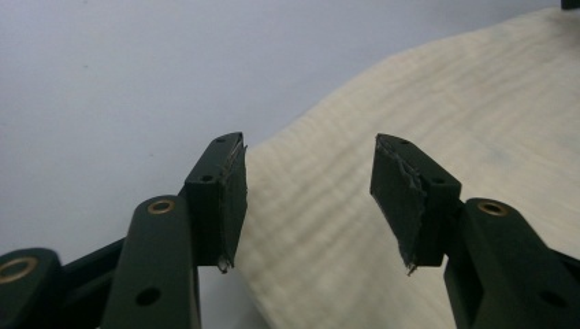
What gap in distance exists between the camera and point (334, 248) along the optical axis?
11.9 cm

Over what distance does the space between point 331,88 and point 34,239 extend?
0.565 ft

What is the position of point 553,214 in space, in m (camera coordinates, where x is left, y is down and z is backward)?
(-0.131, 0.025, -0.147)

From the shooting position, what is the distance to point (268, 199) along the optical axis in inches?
5.25

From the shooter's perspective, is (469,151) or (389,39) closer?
(469,151)

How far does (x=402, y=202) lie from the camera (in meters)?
0.087

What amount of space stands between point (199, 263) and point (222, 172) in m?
0.026

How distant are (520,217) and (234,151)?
3.07 inches

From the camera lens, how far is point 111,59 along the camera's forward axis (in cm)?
19.5

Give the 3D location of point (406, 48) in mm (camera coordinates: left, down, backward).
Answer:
(-89, -88, -225)

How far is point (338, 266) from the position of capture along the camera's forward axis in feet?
0.373

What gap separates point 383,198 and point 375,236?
3.5 centimetres

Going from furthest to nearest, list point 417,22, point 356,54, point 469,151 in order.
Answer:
point 417,22, point 356,54, point 469,151

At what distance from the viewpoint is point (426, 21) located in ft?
0.822

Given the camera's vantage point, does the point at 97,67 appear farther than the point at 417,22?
No

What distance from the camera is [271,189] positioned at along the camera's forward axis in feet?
0.451

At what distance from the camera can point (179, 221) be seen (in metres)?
0.068

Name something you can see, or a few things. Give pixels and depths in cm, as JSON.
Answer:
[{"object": "cloth", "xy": [443, 88], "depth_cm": 19.5}]
